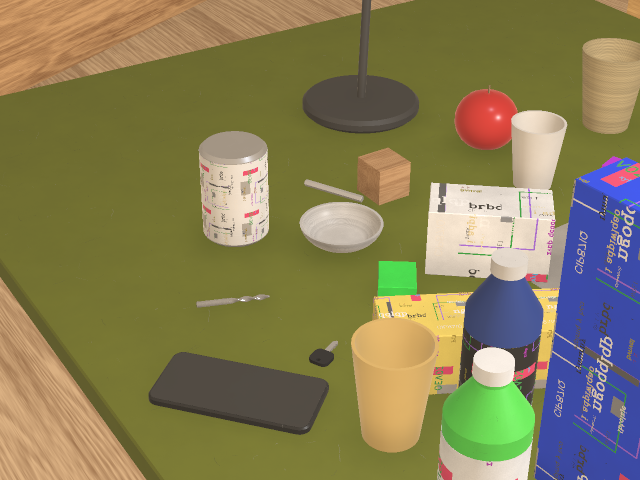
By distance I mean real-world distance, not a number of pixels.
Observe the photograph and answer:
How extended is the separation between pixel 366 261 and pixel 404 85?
16.84 inches

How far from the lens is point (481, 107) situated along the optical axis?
1.42 m

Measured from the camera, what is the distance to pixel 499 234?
46.64 inches

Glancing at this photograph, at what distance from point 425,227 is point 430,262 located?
99mm

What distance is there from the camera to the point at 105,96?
1601mm

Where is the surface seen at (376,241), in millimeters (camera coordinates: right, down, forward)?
(63, 2, 1278)

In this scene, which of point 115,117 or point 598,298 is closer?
point 598,298

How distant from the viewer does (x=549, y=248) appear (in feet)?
3.89

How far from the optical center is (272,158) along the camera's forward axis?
1446 millimetres

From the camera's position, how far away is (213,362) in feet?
3.54

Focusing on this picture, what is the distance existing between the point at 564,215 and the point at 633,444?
0.52 metres

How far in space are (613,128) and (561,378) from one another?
2.265 ft

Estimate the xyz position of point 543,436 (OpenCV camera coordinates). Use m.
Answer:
(0.182, 0.160, 0.932)

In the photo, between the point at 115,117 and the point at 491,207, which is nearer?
the point at 491,207

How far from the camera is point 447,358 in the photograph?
1.03 metres

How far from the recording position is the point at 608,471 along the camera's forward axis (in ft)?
2.89

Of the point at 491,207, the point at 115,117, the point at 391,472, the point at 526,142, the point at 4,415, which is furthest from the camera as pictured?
the point at 4,415
